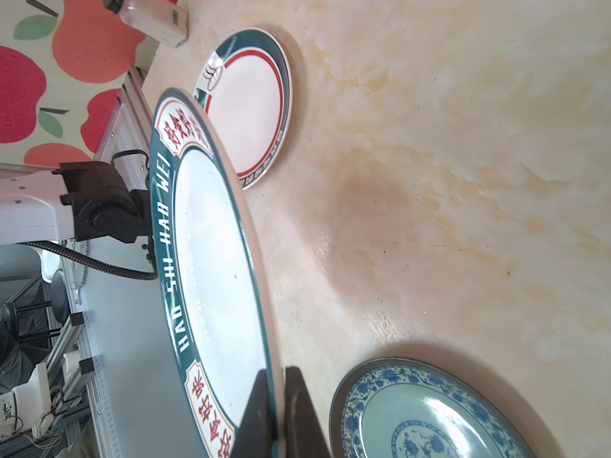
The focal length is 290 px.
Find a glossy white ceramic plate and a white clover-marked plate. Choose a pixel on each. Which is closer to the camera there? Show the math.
Glossy white ceramic plate: at (417, 432), depth ~ 22.8 cm
White clover-marked plate: at (243, 93), depth ~ 35.5 cm
Compare the depths: 22.8 < 35.5
Closer: glossy white ceramic plate
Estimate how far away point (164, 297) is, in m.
0.212
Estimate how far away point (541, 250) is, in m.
0.185
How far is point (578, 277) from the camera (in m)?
0.175
